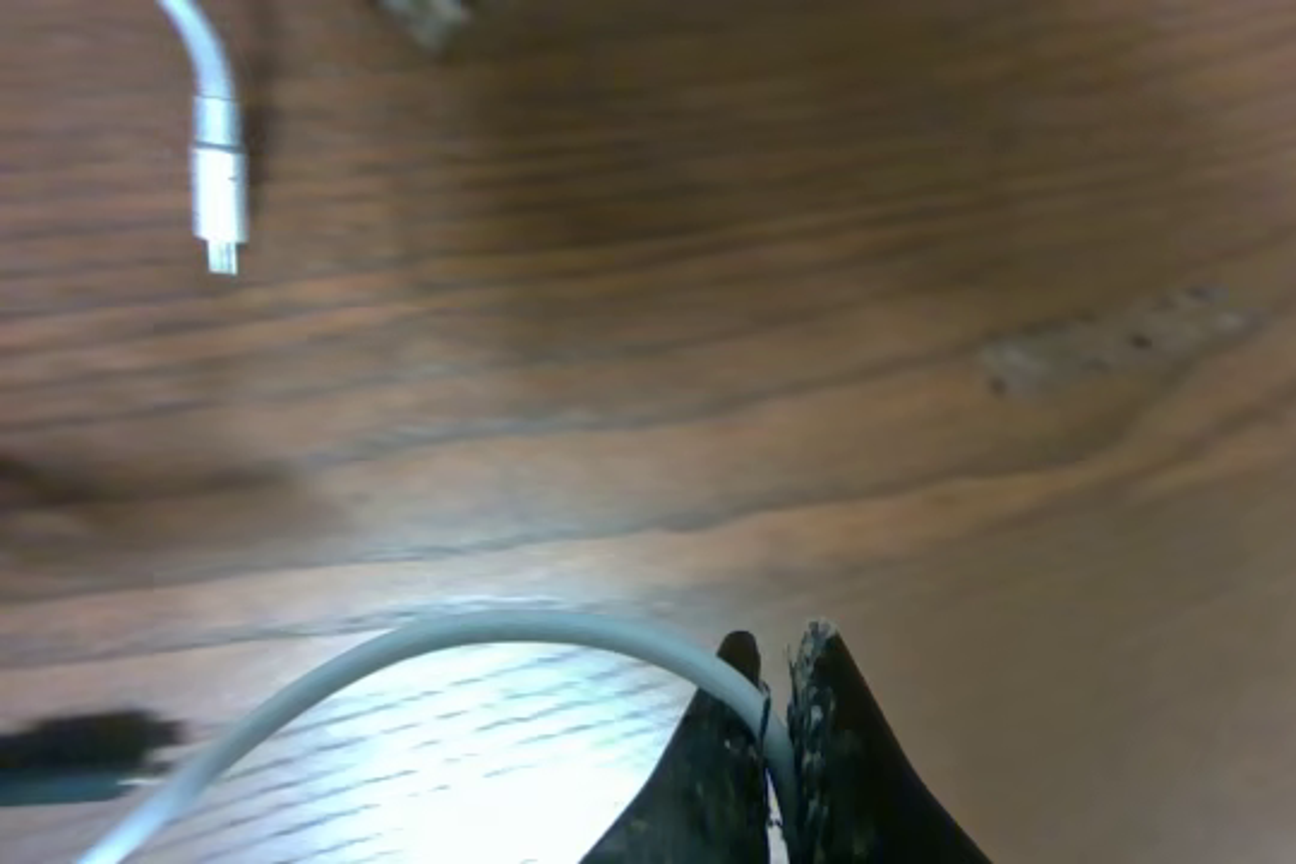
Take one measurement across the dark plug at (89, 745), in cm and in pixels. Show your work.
True span ≈ 1.8 cm
Opposite edges: (87, 714), (94, 800)
Span in the image = sqrt((94 - 87)^2 + (800 - 714)^2) = 86 px
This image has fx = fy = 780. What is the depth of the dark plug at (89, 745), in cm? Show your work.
Distance = focal length * true span / span in the image = 780 * 1.8 / 86 = 16.3 cm
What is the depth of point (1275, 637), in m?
0.238
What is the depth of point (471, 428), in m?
0.168
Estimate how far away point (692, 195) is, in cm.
17.5
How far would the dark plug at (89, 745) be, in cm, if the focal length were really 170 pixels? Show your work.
Distance = focal length * true span / span in the image = 170 * 1.8 / 86 = 3.6 cm
